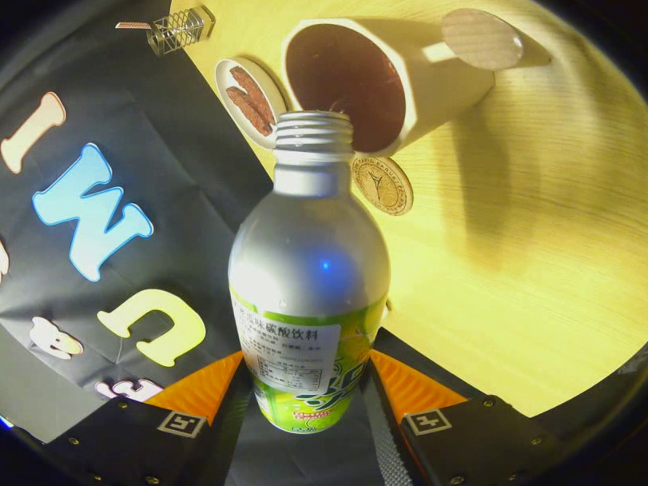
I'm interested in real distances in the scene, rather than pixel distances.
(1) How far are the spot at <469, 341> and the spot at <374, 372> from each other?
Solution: ~16.3 in
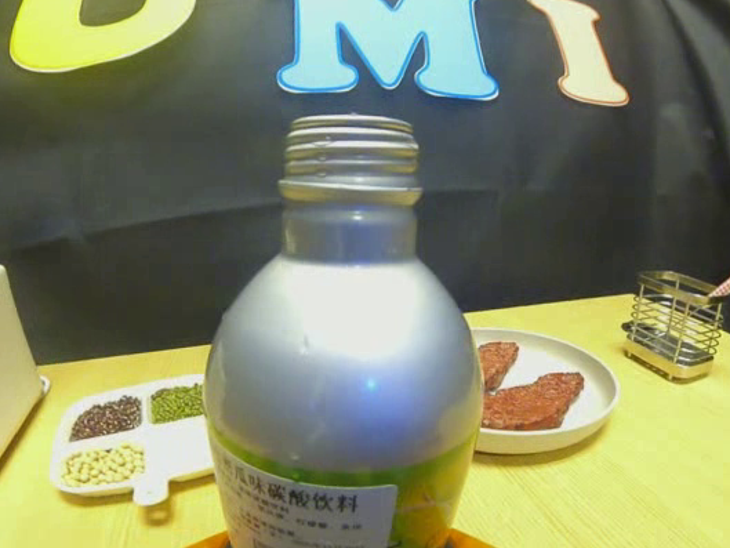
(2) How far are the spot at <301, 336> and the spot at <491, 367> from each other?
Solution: ~12.2 in
